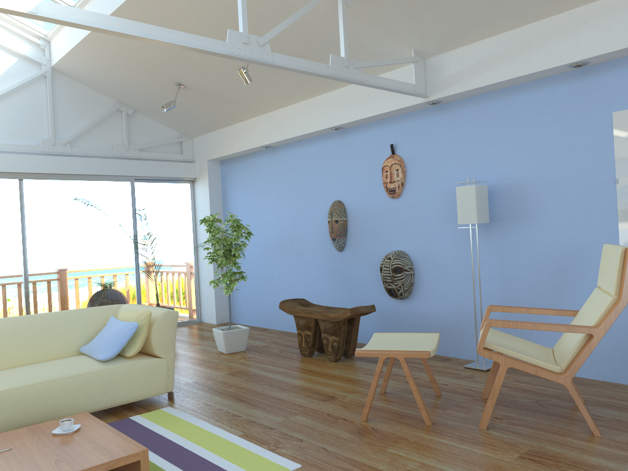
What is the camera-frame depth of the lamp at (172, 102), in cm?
602.5
